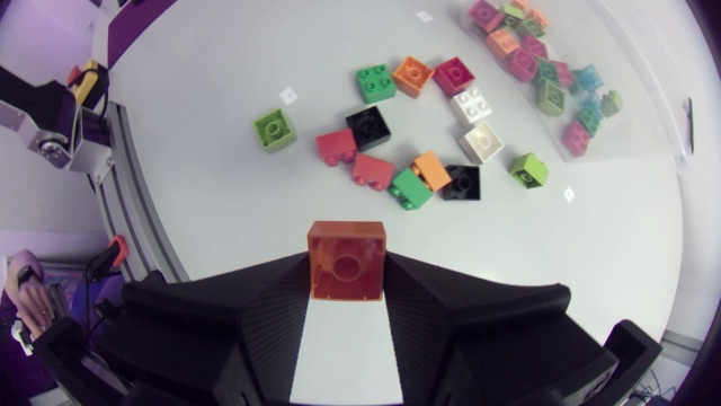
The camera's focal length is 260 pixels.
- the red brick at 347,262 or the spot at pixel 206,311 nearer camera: the spot at pixel 206,311
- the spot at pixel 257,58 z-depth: 266 millimetres
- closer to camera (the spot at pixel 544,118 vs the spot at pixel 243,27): the spot at pixel 544,118
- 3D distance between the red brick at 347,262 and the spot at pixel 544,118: 285 millimetres
